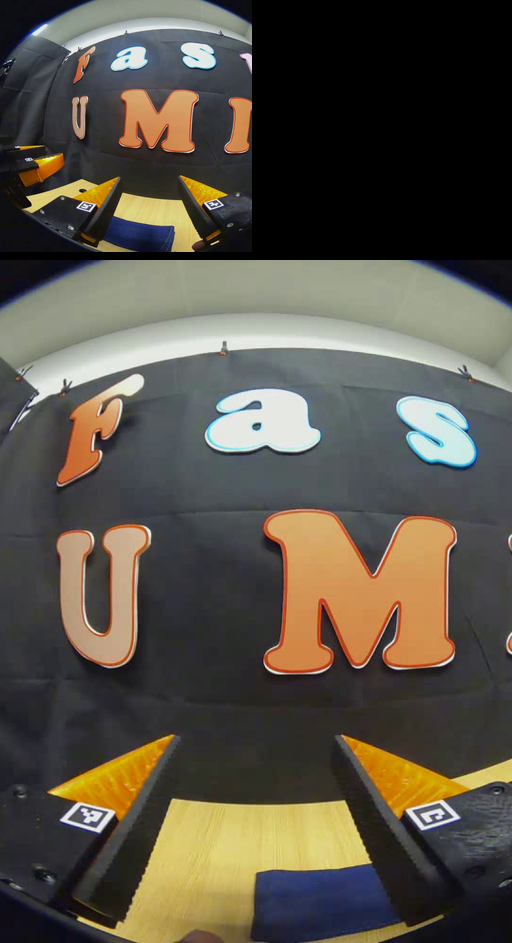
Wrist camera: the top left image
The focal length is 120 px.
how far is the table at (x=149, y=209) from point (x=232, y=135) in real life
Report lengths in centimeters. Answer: approx 57.5 centimeters
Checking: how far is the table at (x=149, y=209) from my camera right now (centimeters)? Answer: Its depth is about 40.8 centimeters.
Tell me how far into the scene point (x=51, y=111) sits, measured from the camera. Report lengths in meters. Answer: The camera is 0.692 meters from point (x=51, y=111).
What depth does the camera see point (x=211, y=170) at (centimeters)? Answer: 36.4 centimeters.
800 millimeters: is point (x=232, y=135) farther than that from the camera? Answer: no
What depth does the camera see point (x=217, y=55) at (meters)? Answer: About 0.317 meters.
